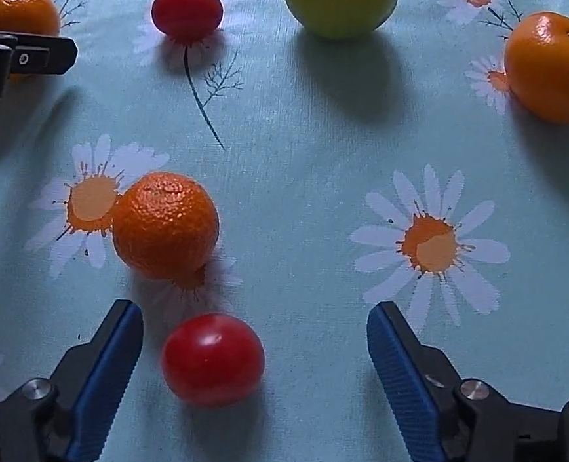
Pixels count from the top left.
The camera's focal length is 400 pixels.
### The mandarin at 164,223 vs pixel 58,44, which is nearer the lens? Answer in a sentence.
Between the mandarin at 164,223 and pixel 58,44, the one more in the foreground is the mandarin at 164,223.

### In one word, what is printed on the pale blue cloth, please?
Flowers

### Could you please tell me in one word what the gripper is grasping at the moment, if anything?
Nothing

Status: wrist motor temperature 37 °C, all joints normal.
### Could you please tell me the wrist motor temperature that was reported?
The wrist motor temperature is 37 °C.

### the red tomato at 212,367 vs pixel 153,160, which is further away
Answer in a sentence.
Looking at the red tomato at 212,367 and pixel 153,160, the one further back is pixel 153,160.

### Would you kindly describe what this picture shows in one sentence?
Two dark gripper fingers are open around a round red item on a pale blue cloth printed with daisies, with orange, red and green round items that look like fruit nearby.

